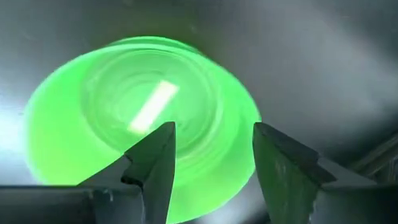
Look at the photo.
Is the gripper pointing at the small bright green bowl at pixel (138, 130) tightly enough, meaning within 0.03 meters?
No.

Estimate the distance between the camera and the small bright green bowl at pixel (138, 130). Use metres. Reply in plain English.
It's about 0.176 meters away.

